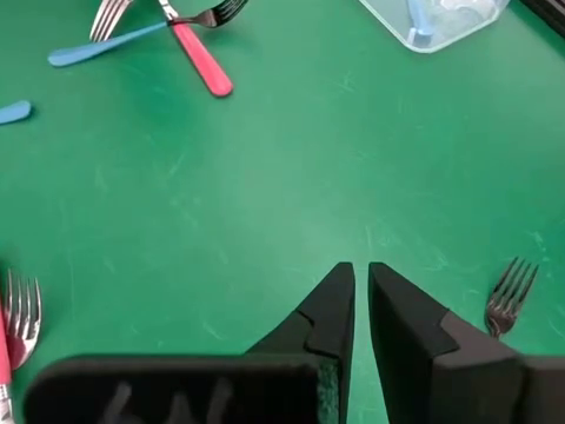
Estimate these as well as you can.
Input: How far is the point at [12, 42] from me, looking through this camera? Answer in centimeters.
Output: About 39 centimeters from the camera.
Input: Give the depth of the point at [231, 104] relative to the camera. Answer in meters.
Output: Estimated at 0.35 meters.
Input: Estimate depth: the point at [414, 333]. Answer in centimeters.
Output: About 7 centimeters from the camera.
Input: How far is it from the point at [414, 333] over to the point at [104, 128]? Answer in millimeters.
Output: It comes to 338 millimeters.
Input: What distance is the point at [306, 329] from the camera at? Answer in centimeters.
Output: The depth is 7 centimeters.
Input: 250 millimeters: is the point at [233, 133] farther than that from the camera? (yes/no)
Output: Yes
